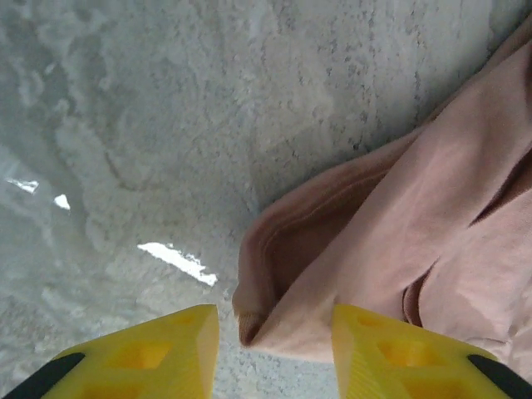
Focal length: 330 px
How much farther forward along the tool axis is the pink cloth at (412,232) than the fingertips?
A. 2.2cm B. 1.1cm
A
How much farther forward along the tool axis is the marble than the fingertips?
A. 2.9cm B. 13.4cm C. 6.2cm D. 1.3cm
D
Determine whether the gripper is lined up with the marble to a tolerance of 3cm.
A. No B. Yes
A
